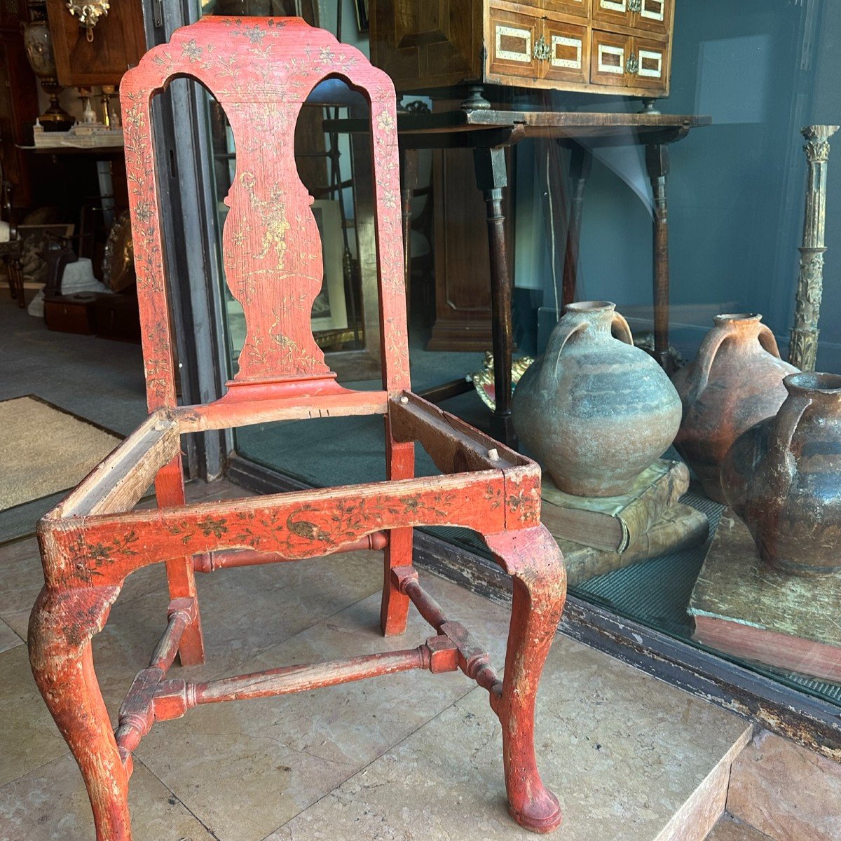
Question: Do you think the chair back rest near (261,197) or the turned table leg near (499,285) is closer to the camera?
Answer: the chair back rest

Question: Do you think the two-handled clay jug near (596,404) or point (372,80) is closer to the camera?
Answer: point (372,80)

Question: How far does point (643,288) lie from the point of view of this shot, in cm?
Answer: about 244.5 centimetres

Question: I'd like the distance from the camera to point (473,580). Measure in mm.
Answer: about 2622 millimetres

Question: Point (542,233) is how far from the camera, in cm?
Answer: about 259.5 centimetres

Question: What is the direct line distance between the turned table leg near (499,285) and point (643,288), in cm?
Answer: about 38.9 centimetres

